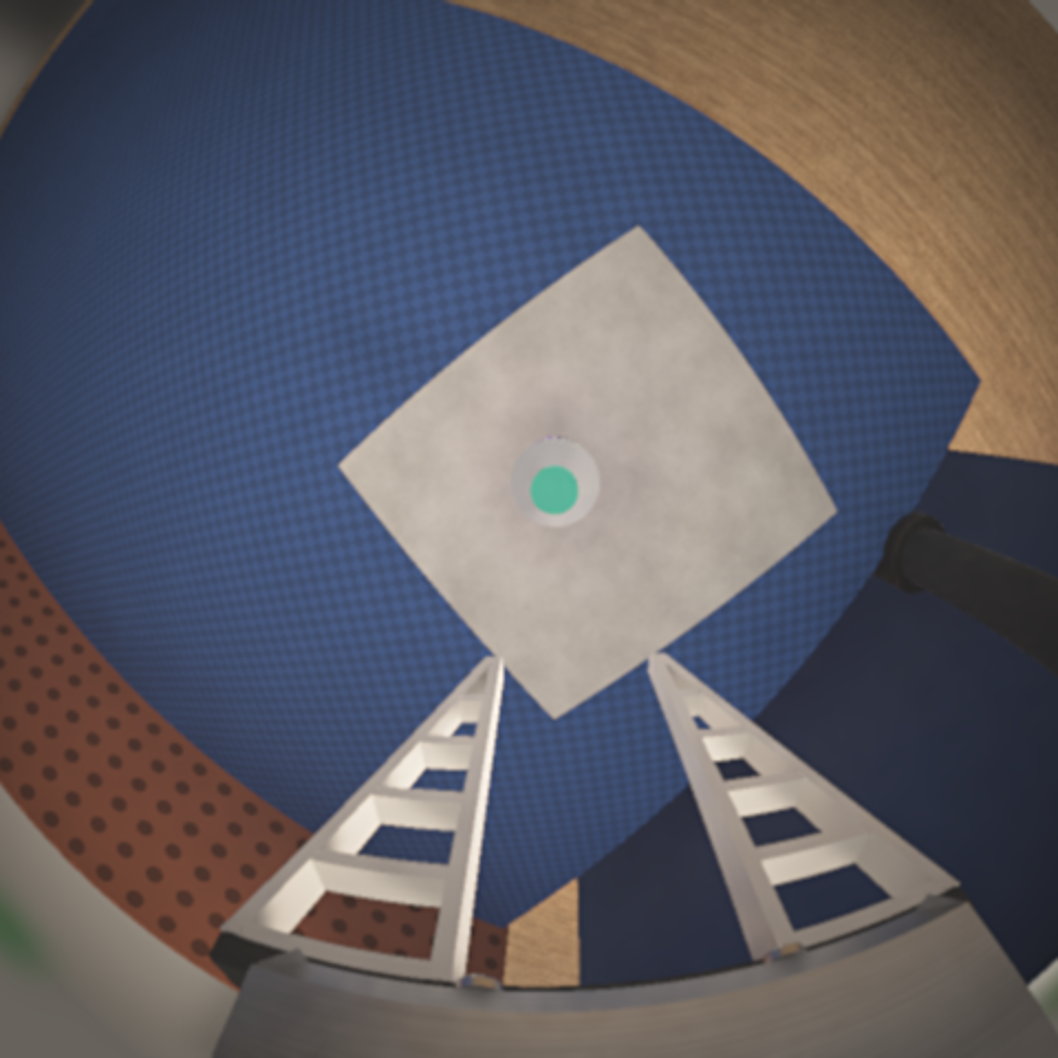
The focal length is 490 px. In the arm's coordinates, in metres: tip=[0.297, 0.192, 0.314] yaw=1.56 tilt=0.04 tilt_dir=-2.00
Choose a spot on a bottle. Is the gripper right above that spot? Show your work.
Bottle: at (554, 481)
Spot straight below the gripper: (567, 521)
Gap right in the picture ≈ -0.009 m
Gap up in the picture ≈ 0.036 m
Picture right, in the arm's axes = (cos(yaw), sin(yaw)) = (cos(1.56), sin(1.56)) = (0.011, 1.000)
Picture up, in the arm's axes = (-sin(yaw), cos(yaw)) = (-1.000, 0.011)
Move = gap right × picture right + gap up × picture up = -0.009 × (0.011, 1.000) + 0.036 × (-1.000, 0.011) = (-0.036, -0.009) m
Target = tip + move = (0.297, 0.192) + (-0.036, -0.009) = (0.261, 0.183) m
Length of the move = √((-0.036)² + (-0.009)²) = 0.037 m
Lined up (within 0.02 m)? 0.037 ≥ 0.02, so no
